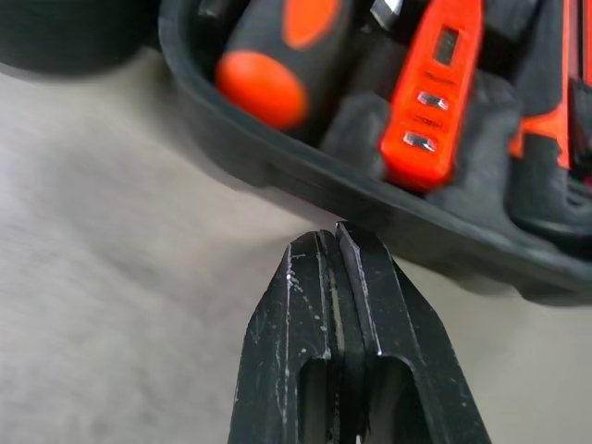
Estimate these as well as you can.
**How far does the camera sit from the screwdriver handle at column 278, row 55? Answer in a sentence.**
The range from the camera to the screwdriver handle at column 278, row 55 is 8.5 centimetres.

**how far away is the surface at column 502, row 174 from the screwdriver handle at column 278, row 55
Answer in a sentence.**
Taking depth into account, the screwdriver handle at column 278, row 55 and the surface at column 502, row 174 are 6.4 centimetres apart.

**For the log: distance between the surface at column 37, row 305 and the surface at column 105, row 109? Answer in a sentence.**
The Euclidean distance from the surface at column 37, row 305 to the surface at column 105, row 109 measures 5.4 centimetres.

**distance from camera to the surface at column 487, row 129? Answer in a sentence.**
Along the camera's viewing axis, the surface at column 487, row 129 is 9.8 centimetres out.

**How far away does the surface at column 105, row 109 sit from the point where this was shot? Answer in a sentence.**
The estimated depth of the surface at column 105, row 109 from the camera is 10.1 centimetres.

